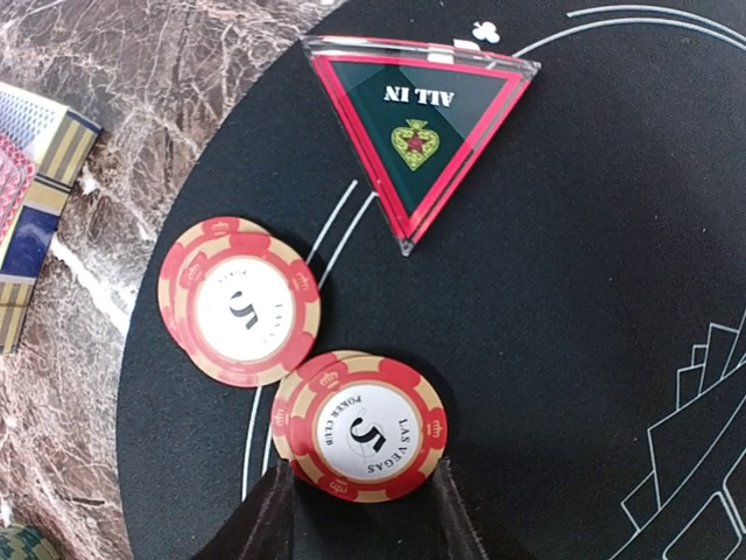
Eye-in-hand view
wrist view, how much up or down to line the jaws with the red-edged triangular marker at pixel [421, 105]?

8.7 cm up.

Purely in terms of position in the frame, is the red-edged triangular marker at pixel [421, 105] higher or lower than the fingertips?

Higher.

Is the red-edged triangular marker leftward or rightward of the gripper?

Right.

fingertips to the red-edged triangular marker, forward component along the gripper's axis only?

5.1 cm.

